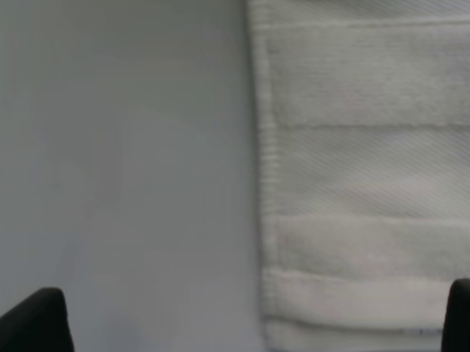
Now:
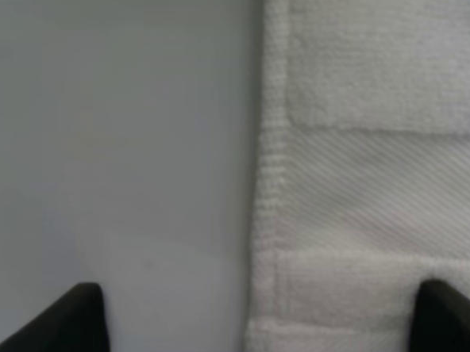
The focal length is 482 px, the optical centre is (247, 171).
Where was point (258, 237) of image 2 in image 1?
[263, 207]
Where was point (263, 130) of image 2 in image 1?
[260, 130]
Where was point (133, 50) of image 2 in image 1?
[170, 83]
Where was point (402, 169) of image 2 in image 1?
[360, 152]
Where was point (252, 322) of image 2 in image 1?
[264, 269]
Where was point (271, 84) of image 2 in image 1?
[262, 99]
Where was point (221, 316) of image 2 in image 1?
[243, 268]
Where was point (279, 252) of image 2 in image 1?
[279, 217]
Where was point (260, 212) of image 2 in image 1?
[263, 187]
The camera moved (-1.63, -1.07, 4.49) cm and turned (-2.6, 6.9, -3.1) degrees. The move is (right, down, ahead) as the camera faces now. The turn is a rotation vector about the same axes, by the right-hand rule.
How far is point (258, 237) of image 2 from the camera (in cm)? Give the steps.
Same point in image 1: (263, 207)
Lens distortion: small
Corrected for the turn = (263, 207) rotated by (2.6, -6.9, 3.1) degrees = (204, 184)
Disparity in x = 204 - 258 = -54 px
Pixels from centre = 204 - 247 = -43 px
Depth = (focal length · move right - pixels from centre · move ahead) / disparity = (482 · (-1.63) - (-43) · 4.49) / (-54) = (-785.66 - (-193.07)) / (-54) = -592.59 / (-54) = 11.0 cm
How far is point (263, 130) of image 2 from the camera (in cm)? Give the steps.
Same point in image 1: (260, 130)
Lens distortion: small
Corrected for the turn = (260, 130) rotated by (2.6, -6.9, 3.1) degrees = (205, 107)
Disparity in x = 205 - 263 = -58 px
Pixels from centre = 205 - 247 = -42 px
Depth = (focal length · move right - pixels from centre · move ahead) / disparity = (482 · (-1.63) - (-42) · 4.49) / (-58) = (-785.66 - (-188.58)) / (-58) = -597.08 / (-58) = 10.3 cm
